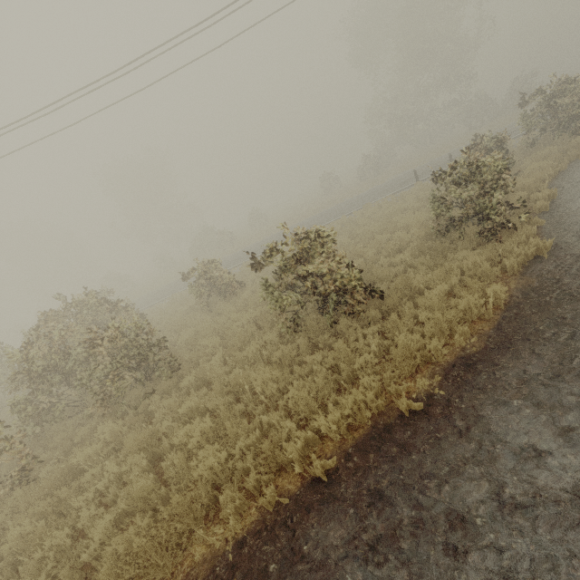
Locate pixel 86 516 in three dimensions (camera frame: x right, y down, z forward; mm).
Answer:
(-3623, 4026, 5164)

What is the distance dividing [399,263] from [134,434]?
8679mm

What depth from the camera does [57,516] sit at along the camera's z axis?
5.84 metres

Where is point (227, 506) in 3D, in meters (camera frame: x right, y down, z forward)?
(-0.91, 3.16, 4.23)

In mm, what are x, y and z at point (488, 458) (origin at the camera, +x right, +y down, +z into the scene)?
(2509, 2130, 3674)

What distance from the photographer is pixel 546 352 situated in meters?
4.62

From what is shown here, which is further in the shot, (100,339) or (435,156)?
(435,156)

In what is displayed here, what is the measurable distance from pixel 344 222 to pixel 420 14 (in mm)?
27833

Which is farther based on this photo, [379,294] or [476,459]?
[379,294]

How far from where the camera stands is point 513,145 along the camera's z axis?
17.8m

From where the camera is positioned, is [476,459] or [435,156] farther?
[435,156]

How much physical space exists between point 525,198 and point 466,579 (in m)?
10.7

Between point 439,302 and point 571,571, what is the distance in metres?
4.74

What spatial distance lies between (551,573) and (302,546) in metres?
2.54

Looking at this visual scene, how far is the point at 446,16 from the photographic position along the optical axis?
104 feet

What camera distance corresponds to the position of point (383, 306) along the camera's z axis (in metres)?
6.88

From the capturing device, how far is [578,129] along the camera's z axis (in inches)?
509

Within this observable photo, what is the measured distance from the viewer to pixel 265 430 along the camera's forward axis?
5582mm

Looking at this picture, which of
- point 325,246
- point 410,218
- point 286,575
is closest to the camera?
point 286,575

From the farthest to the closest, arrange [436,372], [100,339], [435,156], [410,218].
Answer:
1. [435,156]
2. [410,218]
3. [100,339]
4. [436,372]

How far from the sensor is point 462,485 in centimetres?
353

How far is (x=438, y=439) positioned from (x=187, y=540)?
4010mm
